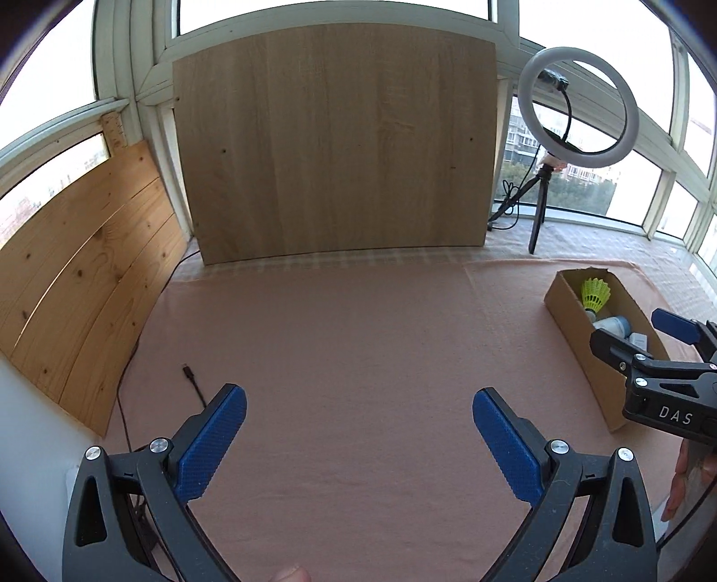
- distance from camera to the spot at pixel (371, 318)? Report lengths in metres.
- Its depth is about 0.378 metres.
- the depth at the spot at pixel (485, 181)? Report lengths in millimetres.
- Roughly 427 millimetres.
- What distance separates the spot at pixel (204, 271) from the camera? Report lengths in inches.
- 18.3 inches from the camera.
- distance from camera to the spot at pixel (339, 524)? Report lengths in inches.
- Its depth is about 7.8 inches.
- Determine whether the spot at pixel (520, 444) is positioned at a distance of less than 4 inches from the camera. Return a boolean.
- True
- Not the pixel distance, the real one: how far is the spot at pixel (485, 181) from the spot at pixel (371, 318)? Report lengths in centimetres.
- Estimated: 32.3 centimetres.
